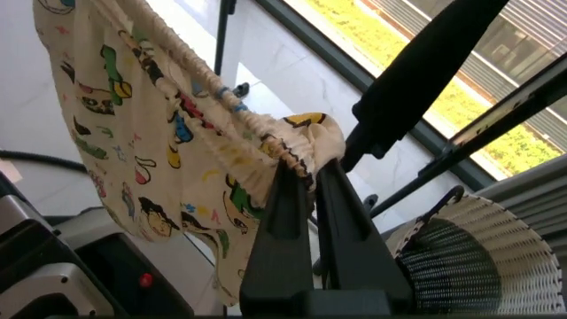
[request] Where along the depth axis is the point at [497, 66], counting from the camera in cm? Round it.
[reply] Around 232 cm.
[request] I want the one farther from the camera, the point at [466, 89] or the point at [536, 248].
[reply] The point at [466, 89].
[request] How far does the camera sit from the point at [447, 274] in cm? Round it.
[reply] Around 118 cm.
